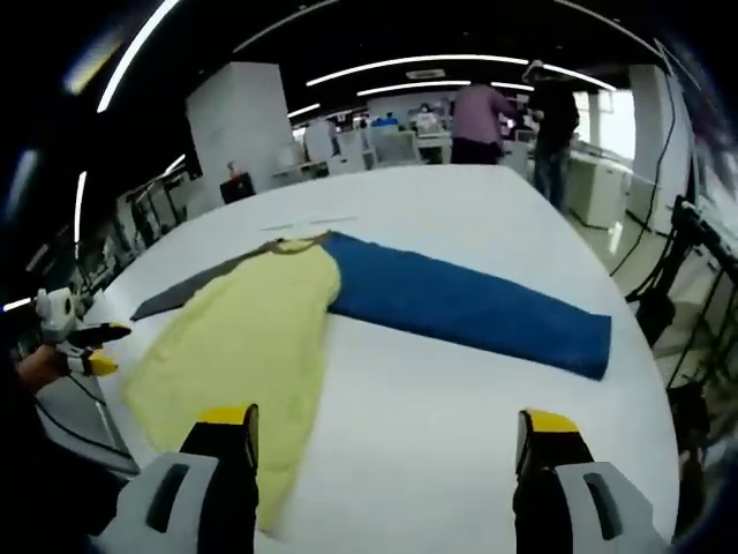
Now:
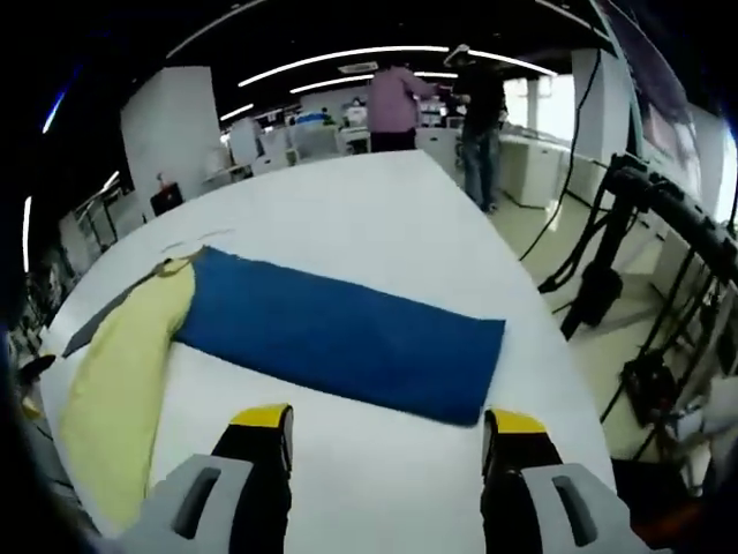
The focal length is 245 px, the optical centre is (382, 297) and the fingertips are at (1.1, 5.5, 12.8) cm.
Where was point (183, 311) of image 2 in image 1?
[336, 286]
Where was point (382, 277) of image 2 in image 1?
[504, 271]
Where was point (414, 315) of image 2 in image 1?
[539, 303]
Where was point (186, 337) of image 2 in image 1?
[346, 310]
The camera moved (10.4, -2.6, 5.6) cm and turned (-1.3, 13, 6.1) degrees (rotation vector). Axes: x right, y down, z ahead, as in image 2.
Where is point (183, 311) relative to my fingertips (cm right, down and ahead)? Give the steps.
Match in image 1: (336, 286)
Lens distortion: too large to triangulate
Estimated depth ≈ 21.1 cm
Right of the camera ≈ -22.7 cm
Down from the camera ≈ 1.5 cm
From the fingertips = (right, down, depth) − fingertips = (-22.7, 1.5, 21.1) − (1.1, 5.5, 12.8) = (-23.8, -4.0, 8.3) cm
Between the fingers? no
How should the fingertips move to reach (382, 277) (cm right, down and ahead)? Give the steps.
Match in image 1: (504, 271)
Lens distortion: too large to triangulate
Estimated depth ≈ 23.6 cm
Right of the camera = (x − centre x) × depth / focal length = (382 − 382) × 23.6 / 245 = 0.0 cm
Down from the camera = (y − centre y) × depth / focal length = (277 − 297) × 23.6 / 245 = -1.9 cm
From the fingertips = (right, down, depth) − fingertips = (0.0, -1.9, 23.6) − (1.1, 5.5, 12.8) = (-1.1, -7.4, 10.8) cm
Between the fingers? no
